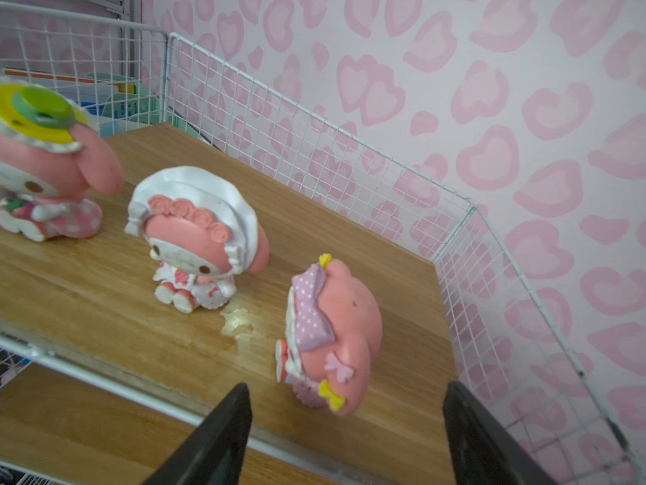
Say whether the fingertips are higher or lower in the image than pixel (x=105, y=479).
higher
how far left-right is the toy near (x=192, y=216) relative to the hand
left: 60 millimeters
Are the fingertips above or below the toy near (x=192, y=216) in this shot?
below
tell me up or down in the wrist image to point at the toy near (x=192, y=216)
up
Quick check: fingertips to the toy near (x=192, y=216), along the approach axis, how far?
33 millimeters
